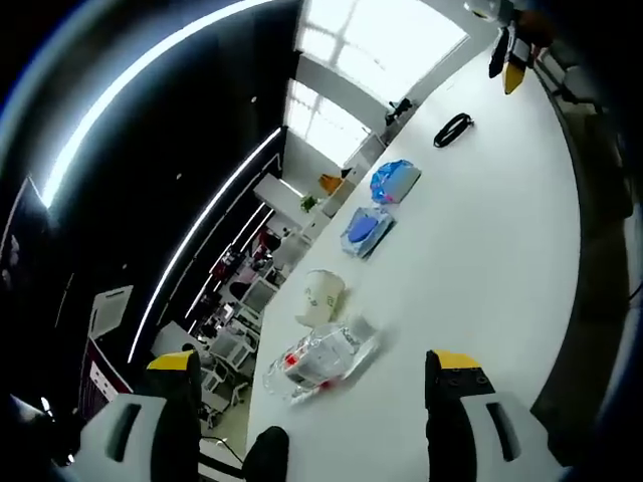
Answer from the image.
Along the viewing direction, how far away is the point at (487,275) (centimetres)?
Around 13.7 centimetres.
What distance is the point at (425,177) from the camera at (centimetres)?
Around 39.8 centimetres.
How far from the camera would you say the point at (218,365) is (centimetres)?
Around 306.1 centimetres.
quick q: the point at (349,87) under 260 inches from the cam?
Yes.
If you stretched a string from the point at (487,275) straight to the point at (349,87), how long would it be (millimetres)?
Around 3759 millimetres.
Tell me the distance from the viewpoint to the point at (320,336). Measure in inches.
Around 8.5 inches.
